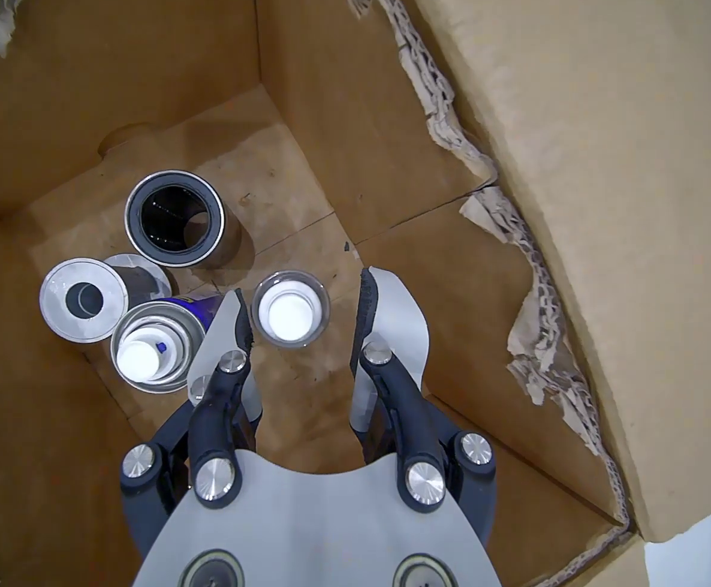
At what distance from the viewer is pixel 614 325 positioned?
0.318 ft

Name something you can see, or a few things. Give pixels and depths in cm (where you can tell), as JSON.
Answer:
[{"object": "small white-capped jar", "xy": [289, 314]}, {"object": "silver-topped tin", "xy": [82, 301], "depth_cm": 14.0}, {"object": "white nozzle", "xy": [153, 354], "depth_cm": 10.7}, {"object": "open black-lined cylinder", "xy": [173, 217], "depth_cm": 17.9}]

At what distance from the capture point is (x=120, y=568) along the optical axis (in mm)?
134

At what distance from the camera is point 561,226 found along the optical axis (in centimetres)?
8.9

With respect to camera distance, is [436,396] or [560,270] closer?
[560,270]

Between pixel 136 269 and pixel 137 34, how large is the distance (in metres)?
0.131

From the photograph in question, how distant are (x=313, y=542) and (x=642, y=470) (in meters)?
0.127

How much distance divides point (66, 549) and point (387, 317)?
182 mm

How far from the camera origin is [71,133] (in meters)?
0.152

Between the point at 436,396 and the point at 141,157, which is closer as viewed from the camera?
the point at 141,157

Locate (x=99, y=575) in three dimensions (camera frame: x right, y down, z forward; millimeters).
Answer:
(-124, 138, 121)

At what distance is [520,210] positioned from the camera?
88 millimetres

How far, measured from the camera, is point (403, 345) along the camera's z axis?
98mm

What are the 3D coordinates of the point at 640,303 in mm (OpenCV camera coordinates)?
(99, 4, 99)

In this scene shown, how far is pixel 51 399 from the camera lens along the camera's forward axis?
0.151m

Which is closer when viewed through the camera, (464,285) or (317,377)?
(464,285)

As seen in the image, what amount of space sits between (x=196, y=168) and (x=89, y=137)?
0.213 feet

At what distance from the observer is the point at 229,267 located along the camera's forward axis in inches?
8.39
